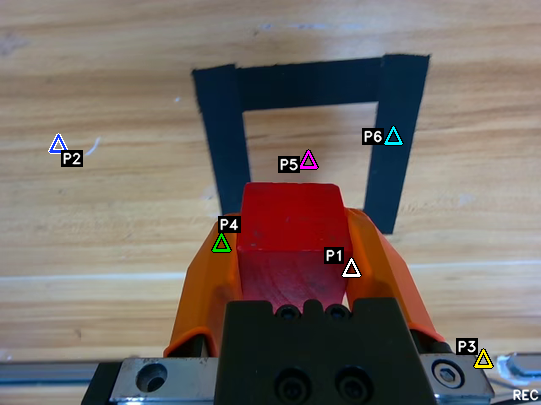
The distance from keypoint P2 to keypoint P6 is 16.8 centimeters.
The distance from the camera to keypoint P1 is 11.9 centimeters.
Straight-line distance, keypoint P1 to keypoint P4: 4.7 centimeters.
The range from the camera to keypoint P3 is 28.3 centimeters.
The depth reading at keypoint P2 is 16.8 centimeters.
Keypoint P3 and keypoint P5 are 25.3 centimeters apart.
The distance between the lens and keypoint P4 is 11.5 centimeters.
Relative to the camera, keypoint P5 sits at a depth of 17.1 centimeters.
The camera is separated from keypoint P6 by 16.2 centimeters.
